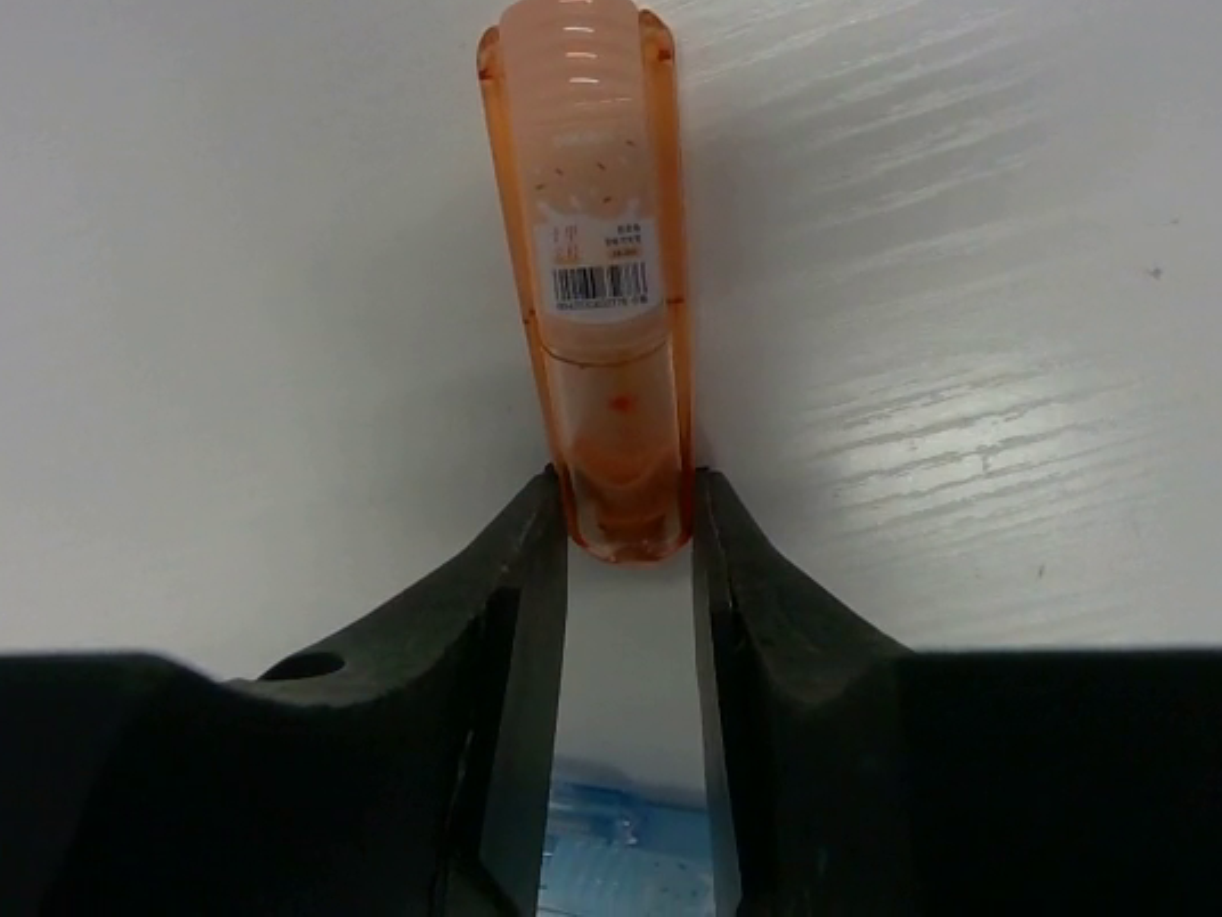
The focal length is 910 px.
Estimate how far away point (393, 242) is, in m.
0.14
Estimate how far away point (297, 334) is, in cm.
14.5
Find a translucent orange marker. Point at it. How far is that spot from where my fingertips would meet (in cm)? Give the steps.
Where the fingertips would meet: pixel (631, 493), depth ~ 14.9 cm
Translucent orange marker: pixel (603, 254), depth ~ 12.6 cm
Ahead = object depth - fingertip depth = 12.6 - 14.9 = -2.3 cm
Right of the fingertips ~ -0.3 cm
Down from the fingertips ~ -3.6 cm
Straight-line distance = sqrt(ahead**2 + right**2 + down**2) = sqrt((-2.3)**2 + (-0.3)**2 + (-3.6)**2) = 4.3 cm
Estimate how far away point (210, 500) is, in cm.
15.6
